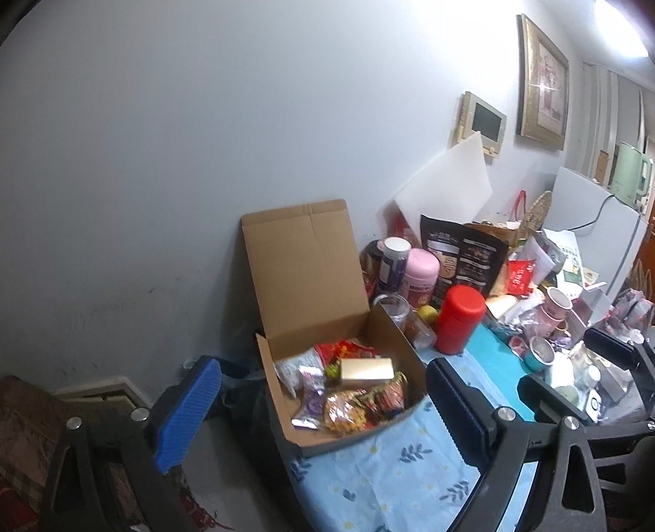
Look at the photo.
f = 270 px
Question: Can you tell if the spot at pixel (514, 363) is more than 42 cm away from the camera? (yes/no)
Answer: Yes.

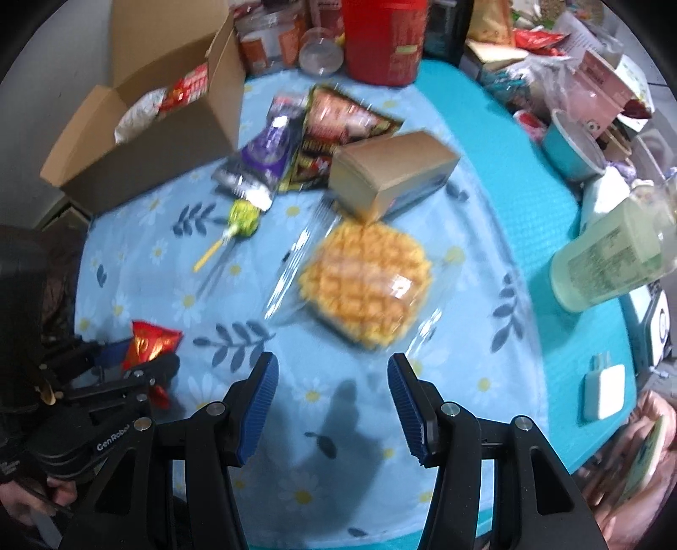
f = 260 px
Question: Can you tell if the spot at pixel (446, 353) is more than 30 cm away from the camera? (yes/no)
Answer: No.

